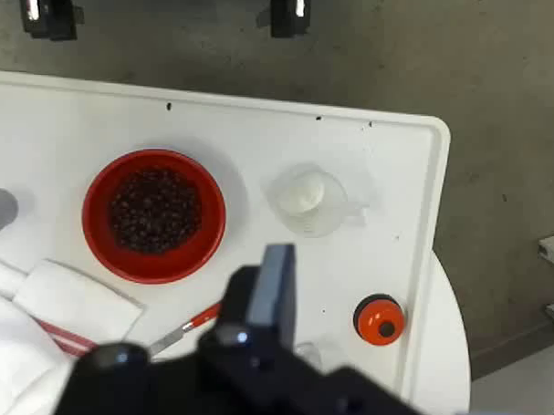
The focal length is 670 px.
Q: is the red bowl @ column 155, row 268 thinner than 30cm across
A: Yep
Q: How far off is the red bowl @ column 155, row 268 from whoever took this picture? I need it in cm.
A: ~83cm
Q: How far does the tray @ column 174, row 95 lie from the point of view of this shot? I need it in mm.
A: ~814mm
